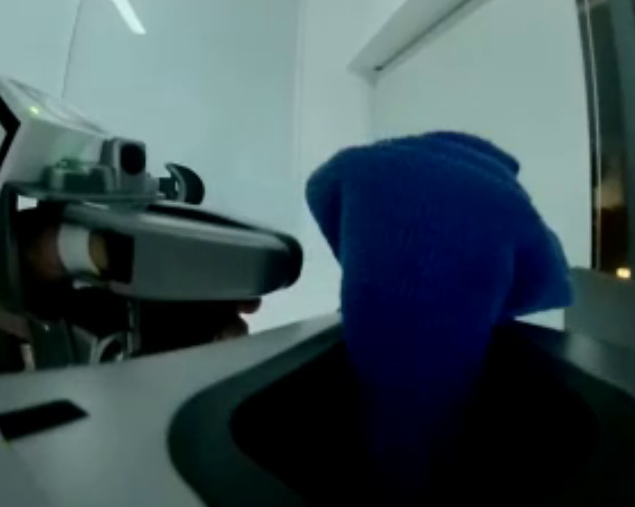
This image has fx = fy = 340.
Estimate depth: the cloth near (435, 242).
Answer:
~0.081 metres
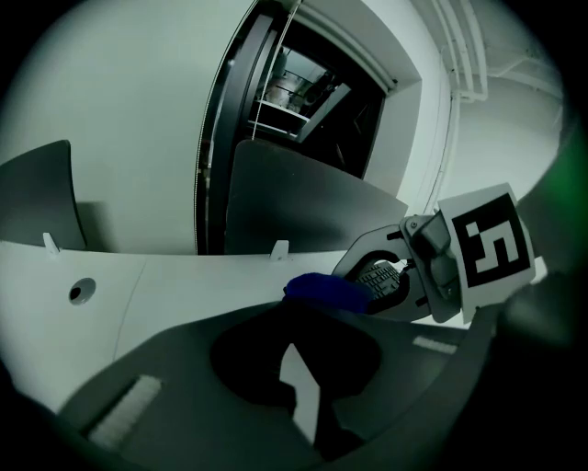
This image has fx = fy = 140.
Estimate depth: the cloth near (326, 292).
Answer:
~0.112 metres
